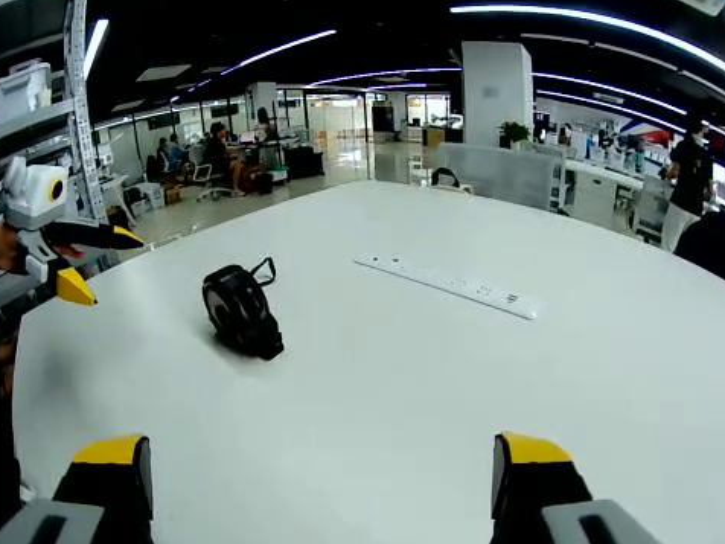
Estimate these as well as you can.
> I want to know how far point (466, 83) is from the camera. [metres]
~4.42 m
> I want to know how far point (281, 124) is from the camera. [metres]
~5.37 m
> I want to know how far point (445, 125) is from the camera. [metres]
~5.32 m
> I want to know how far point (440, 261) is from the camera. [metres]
~0.53 m
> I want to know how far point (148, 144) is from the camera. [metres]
~4.73 m
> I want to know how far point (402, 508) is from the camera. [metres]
~0.18 m
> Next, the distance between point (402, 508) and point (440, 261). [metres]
~0.41 m
